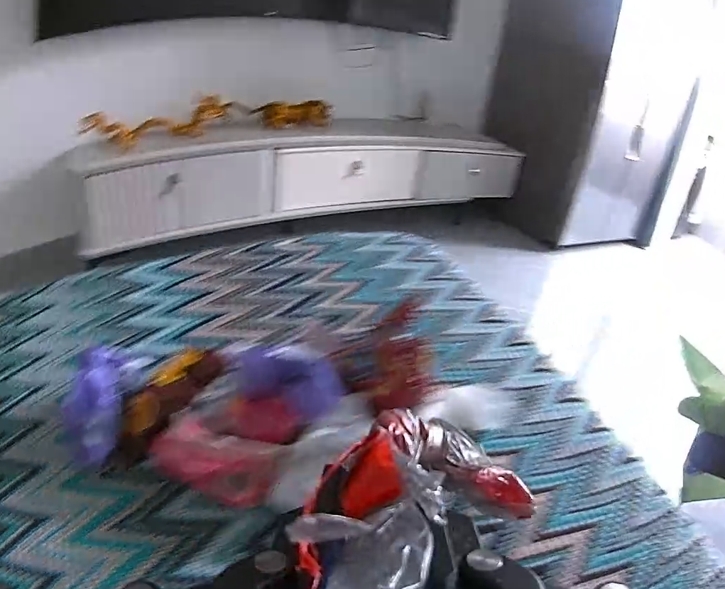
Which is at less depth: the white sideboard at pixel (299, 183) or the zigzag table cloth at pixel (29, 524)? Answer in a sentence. That's the zigzag table cloth.
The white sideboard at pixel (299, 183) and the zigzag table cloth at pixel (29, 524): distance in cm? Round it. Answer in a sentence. I'd say 135 cm.
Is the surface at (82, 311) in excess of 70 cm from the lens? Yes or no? no
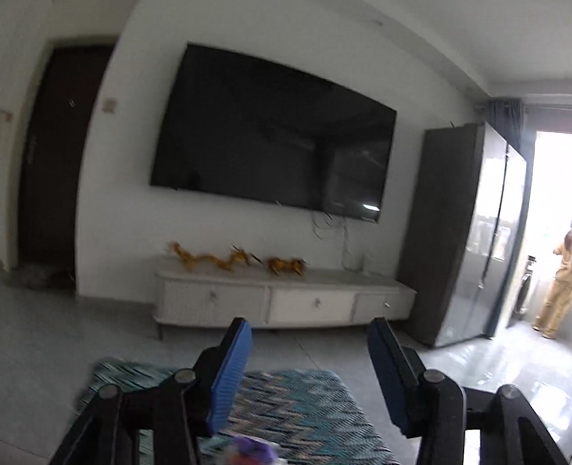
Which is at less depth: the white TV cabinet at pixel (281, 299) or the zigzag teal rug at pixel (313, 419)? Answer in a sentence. That's the zigzag teal rug.
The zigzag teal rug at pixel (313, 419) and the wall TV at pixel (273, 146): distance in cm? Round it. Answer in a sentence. I'd say 145 cm.
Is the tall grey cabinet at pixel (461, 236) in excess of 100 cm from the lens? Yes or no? yes
